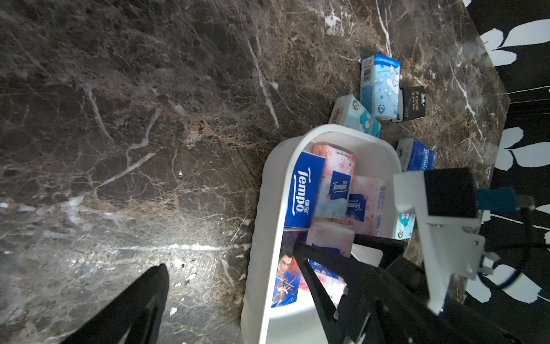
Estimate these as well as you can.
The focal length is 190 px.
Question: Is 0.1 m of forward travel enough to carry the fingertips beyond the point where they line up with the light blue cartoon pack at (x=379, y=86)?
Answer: No.

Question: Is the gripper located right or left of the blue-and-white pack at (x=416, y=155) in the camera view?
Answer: left

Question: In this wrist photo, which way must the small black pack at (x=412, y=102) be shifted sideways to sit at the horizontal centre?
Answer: left

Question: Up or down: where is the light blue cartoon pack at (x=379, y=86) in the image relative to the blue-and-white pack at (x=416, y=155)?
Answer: up

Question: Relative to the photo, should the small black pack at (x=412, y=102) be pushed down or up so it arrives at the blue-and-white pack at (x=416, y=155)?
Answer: down

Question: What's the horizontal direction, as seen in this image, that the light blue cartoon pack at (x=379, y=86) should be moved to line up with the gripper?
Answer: left

